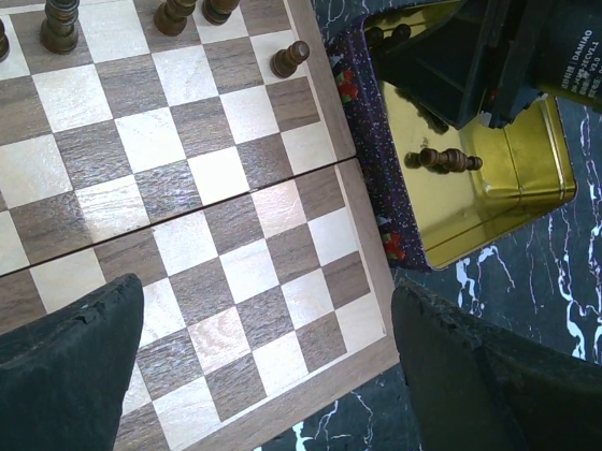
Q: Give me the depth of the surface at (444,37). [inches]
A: Around 10.6 inches
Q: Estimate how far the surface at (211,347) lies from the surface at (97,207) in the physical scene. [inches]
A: Around 3.9 inches
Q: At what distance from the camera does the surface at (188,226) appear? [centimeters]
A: Around 25.3 centimeters
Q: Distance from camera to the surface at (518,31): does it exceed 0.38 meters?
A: No
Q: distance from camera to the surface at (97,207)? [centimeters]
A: Around 23.0 centimeters
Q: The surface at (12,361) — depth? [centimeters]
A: Around 7.5 centimeters
